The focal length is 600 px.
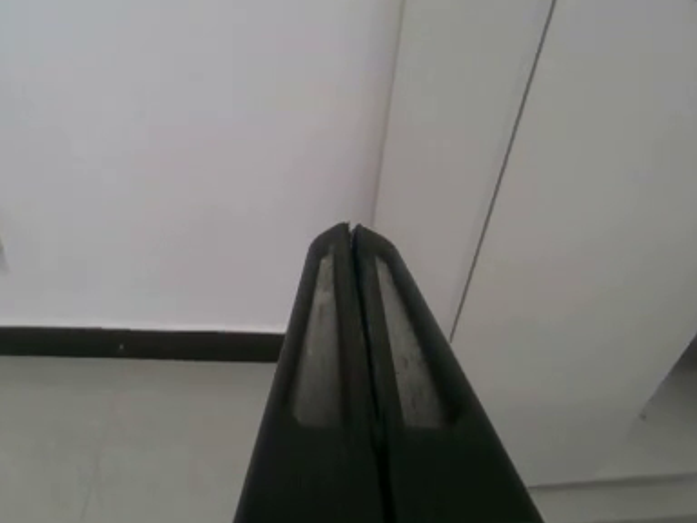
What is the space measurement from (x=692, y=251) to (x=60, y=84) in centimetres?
53.6

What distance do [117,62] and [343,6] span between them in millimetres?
211

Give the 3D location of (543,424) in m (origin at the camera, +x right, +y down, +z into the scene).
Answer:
(0.166, 0.139, 0.518)

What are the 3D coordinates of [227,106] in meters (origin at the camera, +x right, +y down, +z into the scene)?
(-0.116, -0.148, 0.563)

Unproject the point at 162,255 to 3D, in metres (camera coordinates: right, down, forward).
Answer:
(-0.215, -0.007, 0.672)

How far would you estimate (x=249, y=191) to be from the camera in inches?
24.62

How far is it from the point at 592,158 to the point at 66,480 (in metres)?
0.65

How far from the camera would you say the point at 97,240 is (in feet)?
2.14

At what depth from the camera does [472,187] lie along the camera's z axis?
13.73 inches

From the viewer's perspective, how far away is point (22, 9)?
49.8cm

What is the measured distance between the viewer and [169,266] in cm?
68.3

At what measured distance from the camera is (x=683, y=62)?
30.2cm

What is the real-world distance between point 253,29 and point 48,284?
1.306ft

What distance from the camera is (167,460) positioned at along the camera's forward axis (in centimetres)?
69.0

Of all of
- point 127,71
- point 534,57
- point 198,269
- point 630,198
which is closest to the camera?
point 534,57

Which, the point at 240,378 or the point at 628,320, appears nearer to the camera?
the point at 628,320

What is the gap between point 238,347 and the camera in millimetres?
770

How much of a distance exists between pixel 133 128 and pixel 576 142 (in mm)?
420

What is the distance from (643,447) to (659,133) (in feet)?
1.53

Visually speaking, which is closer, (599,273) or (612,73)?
(612,73)

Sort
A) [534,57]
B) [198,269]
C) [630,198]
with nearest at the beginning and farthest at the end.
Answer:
[534,57], [630,198], [198,269]

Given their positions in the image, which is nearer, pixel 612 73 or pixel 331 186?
pixel 612 73

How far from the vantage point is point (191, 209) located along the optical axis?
2.081 ft
